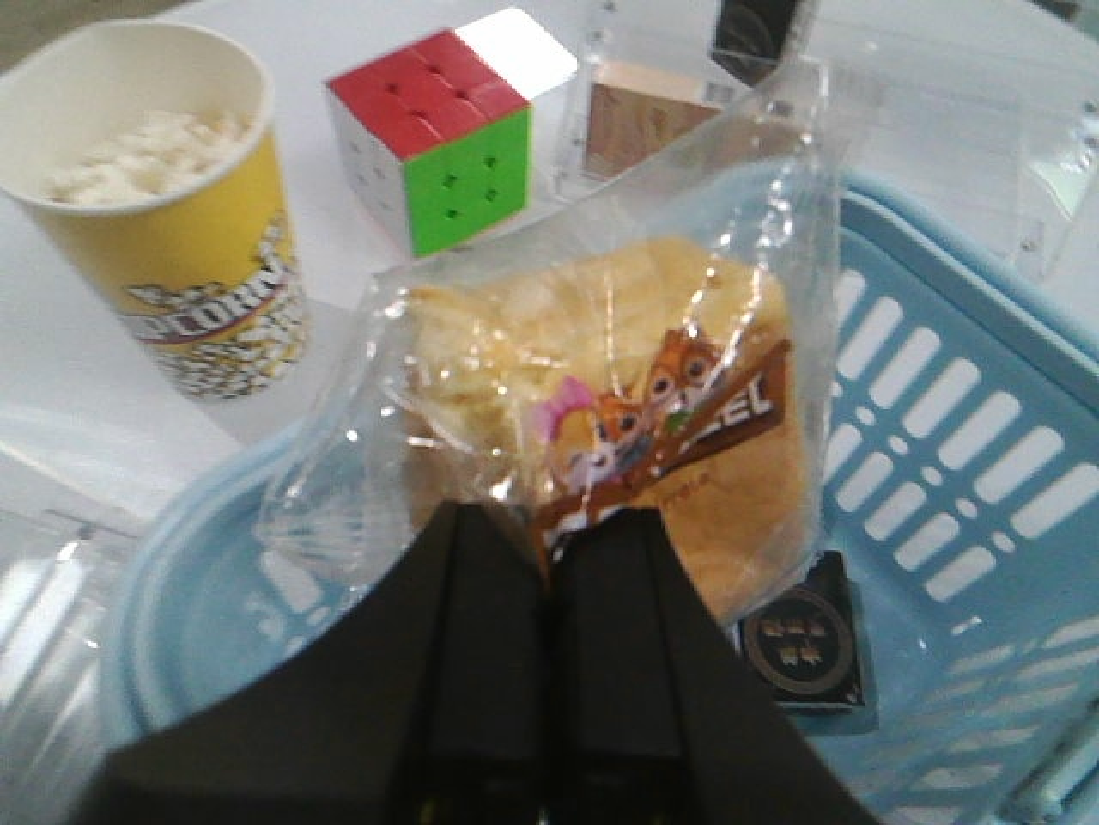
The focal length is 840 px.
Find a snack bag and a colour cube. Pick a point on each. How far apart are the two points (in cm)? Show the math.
Snack bag: at (620, 353), depth ≈ 11.7 cm
Colour cube: at (433, 129), depth ≈ 47.8 cm
Offset across the image ≈ 15.5 cm
Depth offset = 47.8 - 11.7 = 36.1 cm
Total distance = sqrt(offset across the image^2 + depth offset^2) = sqrt(15.5^2 + 36.1^2) = 39.3 cm
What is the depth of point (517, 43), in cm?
65.3
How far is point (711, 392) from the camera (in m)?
0.119
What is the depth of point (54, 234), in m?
0.348
